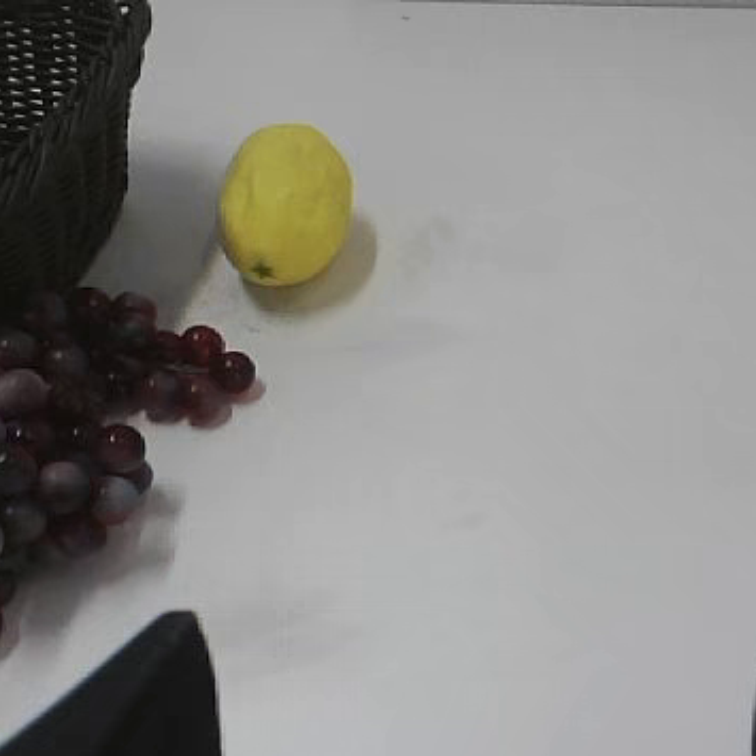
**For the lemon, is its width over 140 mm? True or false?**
false

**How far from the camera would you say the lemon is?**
roughly 468 mm

